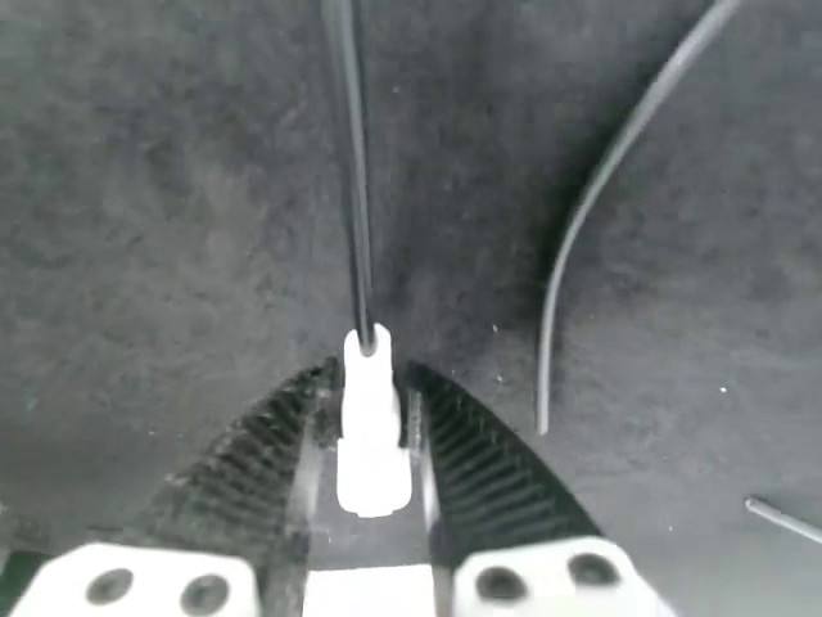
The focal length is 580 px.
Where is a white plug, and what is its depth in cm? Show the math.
Pixel: (373, 462)
Edge pixels: (342, 420), (401, 420)
Apparent size = 401 - 342 = 59 px
True size ~ 1.2 cm
Distance from the camera = focal length * true size / apparent size = 580 * 1.2 / 59 = 11.8 cm
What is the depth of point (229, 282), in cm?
11.8
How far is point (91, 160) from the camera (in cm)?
9.5
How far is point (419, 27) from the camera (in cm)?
8.0
